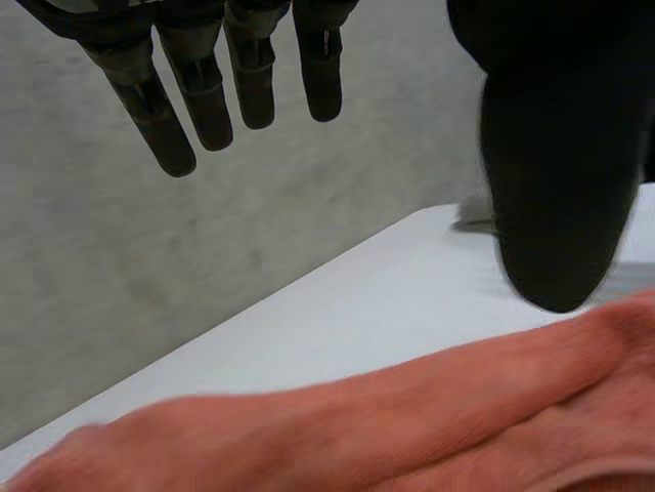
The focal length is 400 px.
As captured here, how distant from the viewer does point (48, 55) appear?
515 millimetres

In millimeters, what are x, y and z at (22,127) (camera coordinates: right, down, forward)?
(-384, -153, 499)

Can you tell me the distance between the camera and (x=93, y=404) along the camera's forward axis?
0.52 metres

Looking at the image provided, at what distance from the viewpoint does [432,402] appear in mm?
265

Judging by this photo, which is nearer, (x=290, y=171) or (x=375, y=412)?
(x=375, y=412)

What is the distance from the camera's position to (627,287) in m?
0.37

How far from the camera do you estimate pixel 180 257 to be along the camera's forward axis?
24.35 inches

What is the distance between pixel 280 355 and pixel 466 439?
0.883 feet

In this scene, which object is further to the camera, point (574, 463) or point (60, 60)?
point (60, 60)

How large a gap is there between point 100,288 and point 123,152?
19.5 cm

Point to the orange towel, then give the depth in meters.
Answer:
(358, 420), 0.266 meters

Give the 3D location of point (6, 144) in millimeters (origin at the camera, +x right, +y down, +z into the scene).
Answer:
(-397, -130, 491)

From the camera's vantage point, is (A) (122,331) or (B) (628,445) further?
(A) (122,331)

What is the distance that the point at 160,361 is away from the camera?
0.59 meters

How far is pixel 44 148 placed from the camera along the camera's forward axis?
513 millimetres

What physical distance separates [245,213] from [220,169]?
0.08 m

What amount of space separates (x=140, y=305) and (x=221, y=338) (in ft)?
0.42

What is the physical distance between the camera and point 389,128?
0.88 metres
